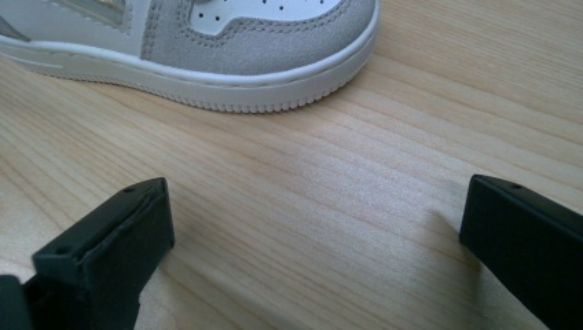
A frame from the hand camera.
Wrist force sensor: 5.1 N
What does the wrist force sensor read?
The wrist force sensor reads 5.1 N.
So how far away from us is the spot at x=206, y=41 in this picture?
Maybe 9.8cm.
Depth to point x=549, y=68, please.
13.2cm from the camera.
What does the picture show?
A grey and white shoe sits on a light wood-grain surface, with two dark gripper fingers at the bottom corners of the view.
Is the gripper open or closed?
The gripper is open.
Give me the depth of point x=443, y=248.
It's roughly 9.6cm from the lens.
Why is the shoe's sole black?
The shoe's sole is actually white, not black.
